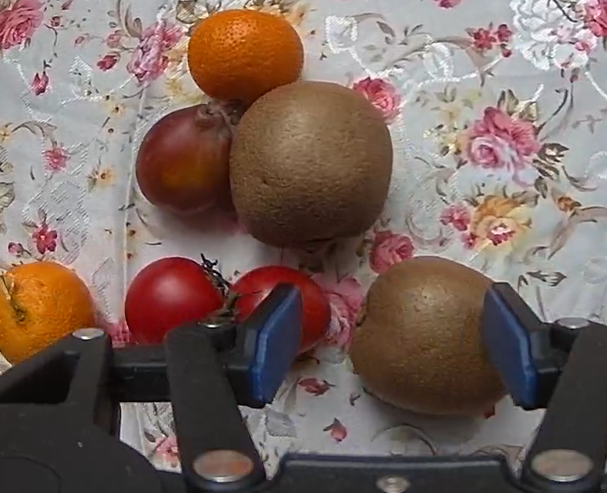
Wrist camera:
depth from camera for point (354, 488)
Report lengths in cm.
Around 6.1 cm.

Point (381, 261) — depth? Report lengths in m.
0.206 m, roughly.

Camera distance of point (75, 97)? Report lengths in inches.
About 8.5 in.

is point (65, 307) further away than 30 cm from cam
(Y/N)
N

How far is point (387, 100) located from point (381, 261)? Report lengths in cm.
It comes to 6.0 cm.

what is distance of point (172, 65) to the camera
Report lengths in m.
That's 0.214 m.

